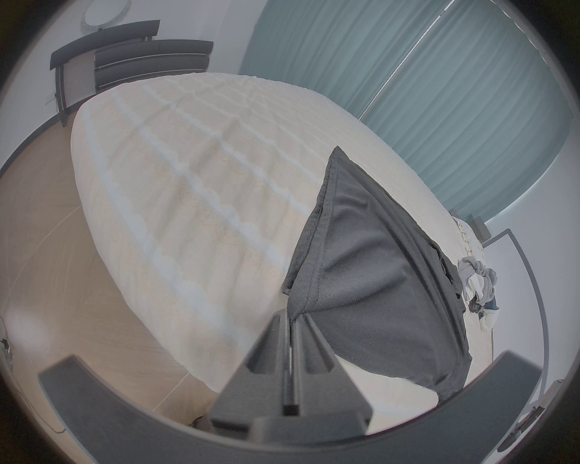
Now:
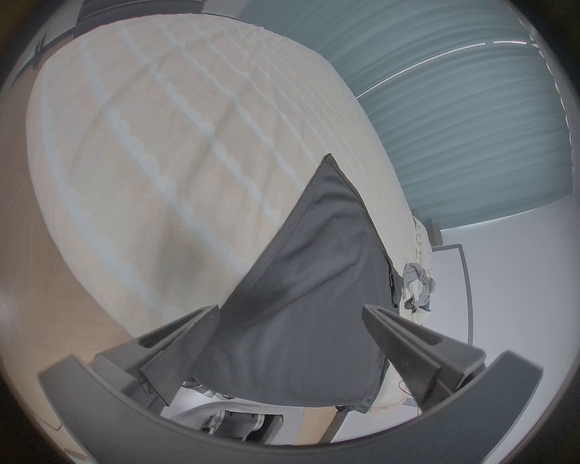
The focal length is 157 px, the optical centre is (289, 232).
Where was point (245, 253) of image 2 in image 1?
[251, 218]
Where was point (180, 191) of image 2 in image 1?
[192, 170]
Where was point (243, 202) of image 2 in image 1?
[249, 180]
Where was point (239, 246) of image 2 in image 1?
[244, 212]
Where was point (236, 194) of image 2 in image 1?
[242, 173]
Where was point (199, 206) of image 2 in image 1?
[207, 180]
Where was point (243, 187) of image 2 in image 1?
[248, 169]
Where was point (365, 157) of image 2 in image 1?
[377, 159]
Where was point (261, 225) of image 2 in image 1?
[268, 197]
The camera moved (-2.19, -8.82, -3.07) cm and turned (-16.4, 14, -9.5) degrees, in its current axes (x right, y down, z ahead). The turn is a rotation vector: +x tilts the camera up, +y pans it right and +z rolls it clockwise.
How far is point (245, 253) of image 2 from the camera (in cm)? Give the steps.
In image 1: (251, 218)
Lens distortion: small
With the camera's turn undone = (251, 218) rotated by (16.4, -14, 9.5) degrees = (209, 155)
Parallax in y = 155 - 253 = -98 px
Pixels from centre = 155 - 232 = -77 px
Depth = (focal length * move down - pixels from centre * move ahead) / parallax = (157 * (-8.82) - (-77) * (-3.07)) / (-98) = (-1384.74 - 236.39) / (-98) = -1621.13 / (-98) = 16.5 cm
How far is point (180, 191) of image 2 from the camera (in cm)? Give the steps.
In image 1: (192, 170)
Lens distortion: too large to triangulate
Estimated depth: about 12.8 cm
